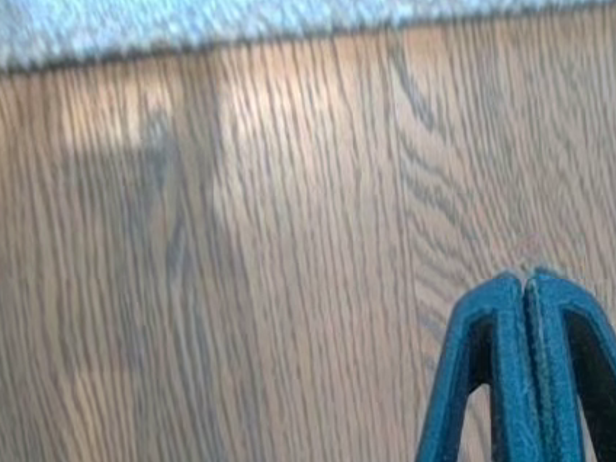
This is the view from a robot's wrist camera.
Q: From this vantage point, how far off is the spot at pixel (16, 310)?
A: 57.6 centimetres
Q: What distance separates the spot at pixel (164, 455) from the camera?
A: 56.8 centimetres
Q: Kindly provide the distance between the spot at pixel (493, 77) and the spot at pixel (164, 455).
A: 29.2 centimetres
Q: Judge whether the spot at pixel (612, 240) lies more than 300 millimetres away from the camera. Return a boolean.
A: true
